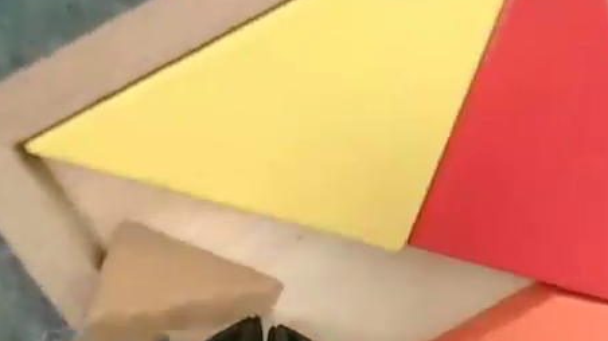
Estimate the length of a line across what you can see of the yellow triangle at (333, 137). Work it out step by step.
True size ~ 5.1 cm
Edge pixels: (267, 14), (392, 247)
Size in pixels = sqrt((392 - 267)**2 + (247 - 14)**2) = 264 px
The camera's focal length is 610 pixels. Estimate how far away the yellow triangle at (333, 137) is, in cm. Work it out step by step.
Depth = focal length * true size / size in pixels = 610 * 5.1 / 264 = 11.8 cm
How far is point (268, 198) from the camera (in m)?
0.116
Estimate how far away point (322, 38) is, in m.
0.107
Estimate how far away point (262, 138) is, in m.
0.111
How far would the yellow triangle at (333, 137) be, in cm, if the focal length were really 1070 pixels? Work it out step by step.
Depth = focal length * true size / size in pixels = 1070 * 5.1 / 264 = 20.7 cm
